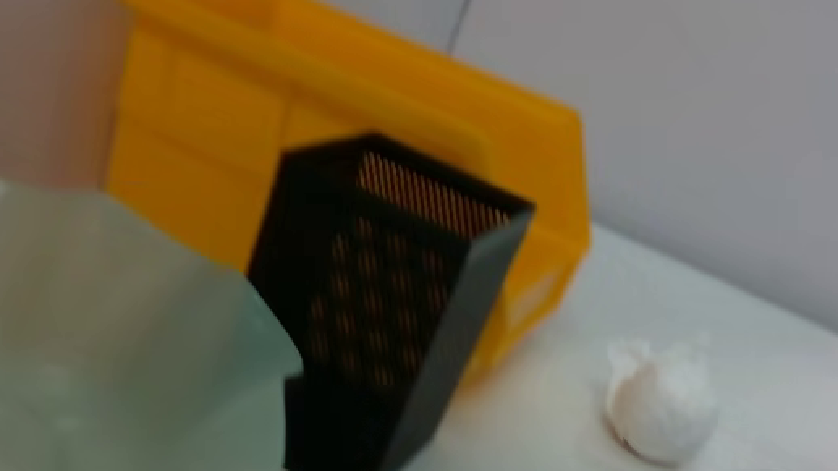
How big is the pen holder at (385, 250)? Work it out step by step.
Physical size ≈ 12.7 cm
Opposite edges: (285, 461), (422, 156)
Apparent size = √((422 - 285)² + (461 - 156)²) = 334 px
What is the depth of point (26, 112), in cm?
43.8
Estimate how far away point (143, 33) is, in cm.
43.1
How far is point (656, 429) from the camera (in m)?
0.437
